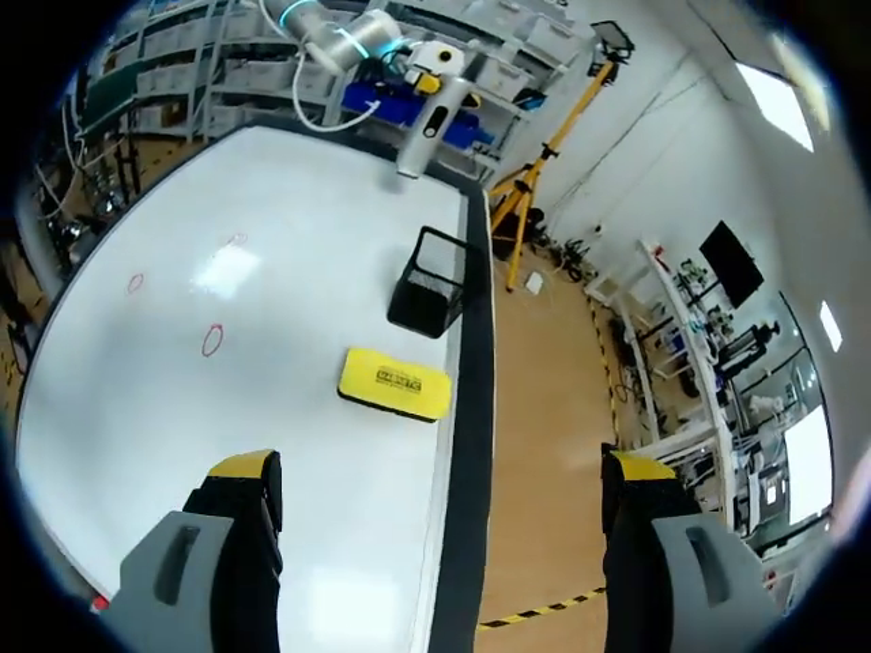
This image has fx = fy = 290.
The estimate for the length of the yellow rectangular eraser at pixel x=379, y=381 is 0.108 meters.
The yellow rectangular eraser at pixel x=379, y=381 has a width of 0.051 meters.
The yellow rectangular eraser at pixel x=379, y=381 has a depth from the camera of 0.263 meters.
